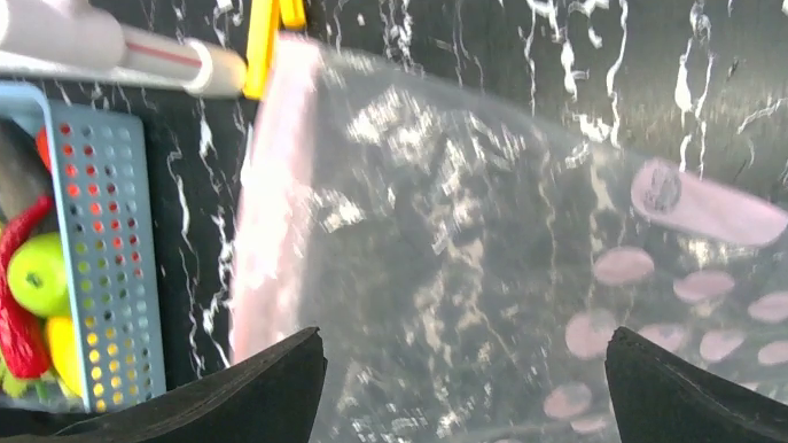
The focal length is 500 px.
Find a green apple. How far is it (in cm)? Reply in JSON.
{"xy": [38, 273], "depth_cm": 40.0}
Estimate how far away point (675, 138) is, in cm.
31.1
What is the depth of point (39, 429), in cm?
43.3
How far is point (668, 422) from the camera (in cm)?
10.4
